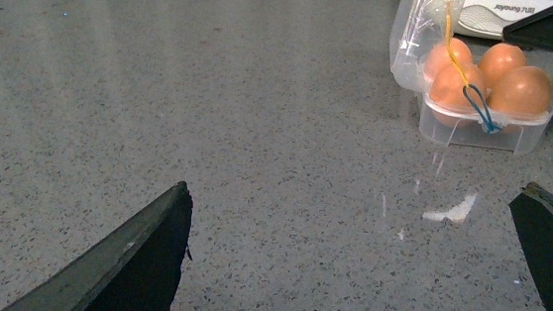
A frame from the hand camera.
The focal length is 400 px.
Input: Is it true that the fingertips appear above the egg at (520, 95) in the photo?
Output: no
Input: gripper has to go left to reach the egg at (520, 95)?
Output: no
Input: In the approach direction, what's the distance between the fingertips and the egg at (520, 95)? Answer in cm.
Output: 19cm
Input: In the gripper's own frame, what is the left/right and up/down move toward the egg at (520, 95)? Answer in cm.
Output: 15cm to the right; 7cm down
